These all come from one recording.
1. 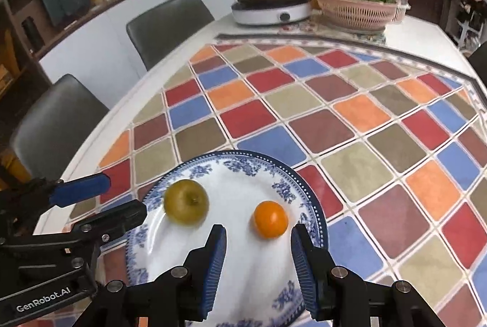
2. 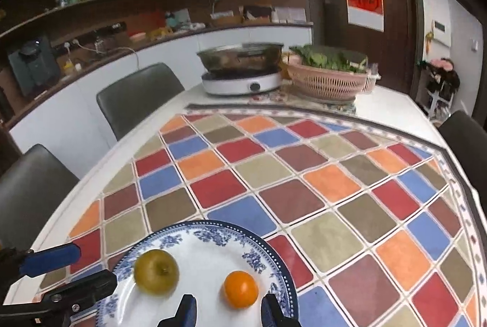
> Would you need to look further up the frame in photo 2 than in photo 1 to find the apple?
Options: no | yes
no
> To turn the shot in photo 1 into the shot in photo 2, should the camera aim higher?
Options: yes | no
yes
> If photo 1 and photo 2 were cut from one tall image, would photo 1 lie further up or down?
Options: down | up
down
